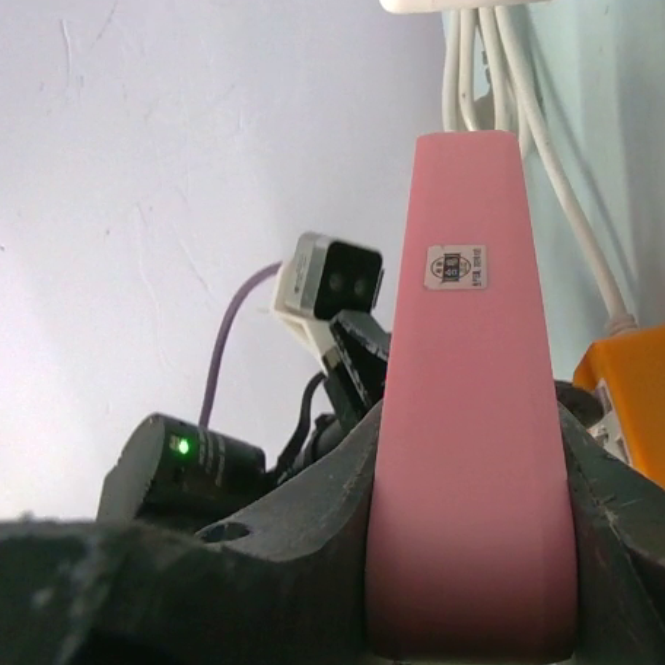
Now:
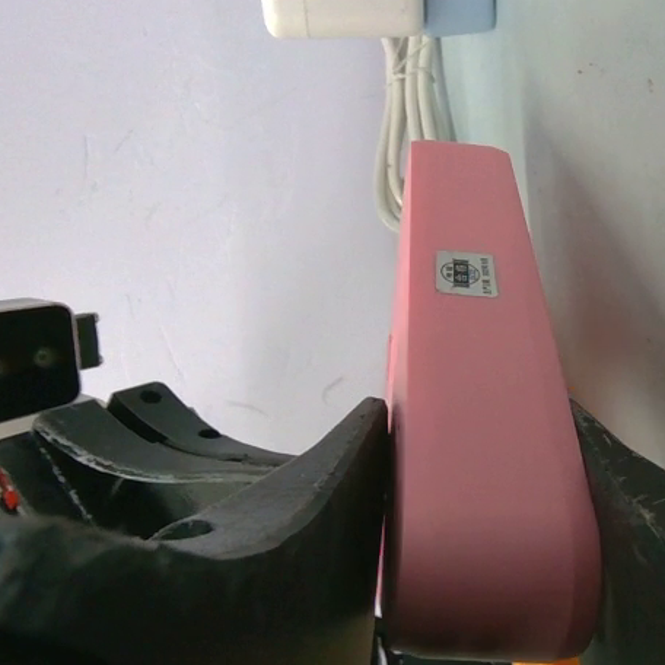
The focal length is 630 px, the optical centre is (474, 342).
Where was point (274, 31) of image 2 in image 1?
[391, 8]
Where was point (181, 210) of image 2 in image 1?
[183, 105]
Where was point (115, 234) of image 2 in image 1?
[113, 134]
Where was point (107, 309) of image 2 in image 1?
[116, 219]
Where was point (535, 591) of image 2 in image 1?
moved
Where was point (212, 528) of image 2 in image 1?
on the gripper
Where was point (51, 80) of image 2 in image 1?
out of view
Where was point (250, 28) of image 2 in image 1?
out of view
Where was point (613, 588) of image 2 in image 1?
on the gripper
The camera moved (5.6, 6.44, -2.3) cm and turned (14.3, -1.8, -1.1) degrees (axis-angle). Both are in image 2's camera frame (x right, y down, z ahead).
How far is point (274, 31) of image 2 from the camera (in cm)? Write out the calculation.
Same point in image 1: (391, 8)
Lens distortion: small
Without the rotation = (391, 8) rotated by (-14.3, 1.8, 1.1) degrees = (422, 189)
Disparity in y = 189 - 31 = 158 px
Pixels from centre = 189 - 342 = -153 px
Depth = (focal length · move down - pixels from centre · move ahead) / disparity = (630 · 6.44 - (-153) · (-2.3)) / 158 = (4057.2 - 351.9) / 158 = 3705.3 / 158 = 23.5 cm
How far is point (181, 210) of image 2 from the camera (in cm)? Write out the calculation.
Same point in image 1: (183, 105)
Lens distortion: small
Without the rotation = (183, 105) rotated by (-14.3, 1.8, 1.1) degrees = (226, 269)
Disparity in y = 269 - 210 = 59 px
Pixels from centre = 269 - 342 = -73 px
Depth = (focal length · move down - pixels from centre · move ahead) / disparity = (630 · 6.44 - (-73) · (-2.3)) / 59 = (4057.2 - 167.9) / 59 = 3889.3 / 59 = 65.9 cm
